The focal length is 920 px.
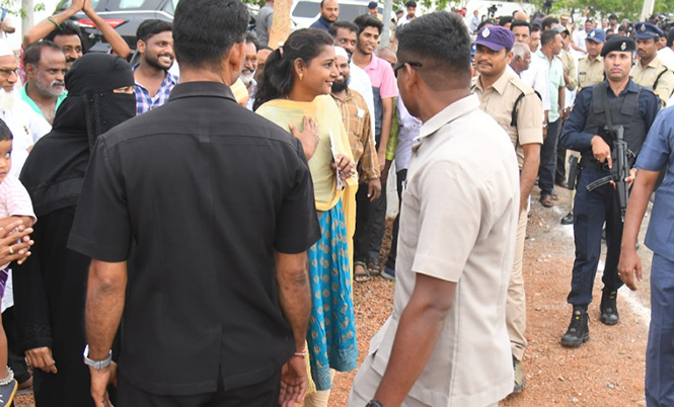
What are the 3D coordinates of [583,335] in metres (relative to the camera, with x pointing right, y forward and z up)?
(1.75, 6.66, -0.95)

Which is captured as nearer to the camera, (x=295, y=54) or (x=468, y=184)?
(x=468, y=184)

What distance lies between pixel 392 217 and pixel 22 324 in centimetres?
645

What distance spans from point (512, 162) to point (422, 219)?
0.39 metres

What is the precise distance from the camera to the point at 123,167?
9.02ft

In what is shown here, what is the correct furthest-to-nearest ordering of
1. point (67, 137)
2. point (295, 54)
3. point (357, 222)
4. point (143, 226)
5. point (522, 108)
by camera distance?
point (357, 222), point (522, 108), point (295, 54), point (67, 137), point (143, 226)

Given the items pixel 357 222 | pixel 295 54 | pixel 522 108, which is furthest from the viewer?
pixel 357 222

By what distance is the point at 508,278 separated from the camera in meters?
3.04

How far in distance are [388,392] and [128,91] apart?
5.26 ft

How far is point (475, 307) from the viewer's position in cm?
300

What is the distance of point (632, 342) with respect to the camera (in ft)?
22.2

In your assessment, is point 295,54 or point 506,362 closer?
point 506,362

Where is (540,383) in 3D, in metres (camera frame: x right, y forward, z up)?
(1.30, 5.96, -1.16)

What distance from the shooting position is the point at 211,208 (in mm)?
2782

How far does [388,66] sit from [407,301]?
17.2 ft

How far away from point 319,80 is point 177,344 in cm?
198

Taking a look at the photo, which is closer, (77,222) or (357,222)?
(77,222)

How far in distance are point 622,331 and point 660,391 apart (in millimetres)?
1912

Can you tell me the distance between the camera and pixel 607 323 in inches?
279

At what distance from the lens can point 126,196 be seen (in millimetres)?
2777

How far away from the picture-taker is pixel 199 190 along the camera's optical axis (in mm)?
2777

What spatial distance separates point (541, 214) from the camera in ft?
33.9

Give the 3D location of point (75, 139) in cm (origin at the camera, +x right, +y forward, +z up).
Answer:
(-102, 358, 25)
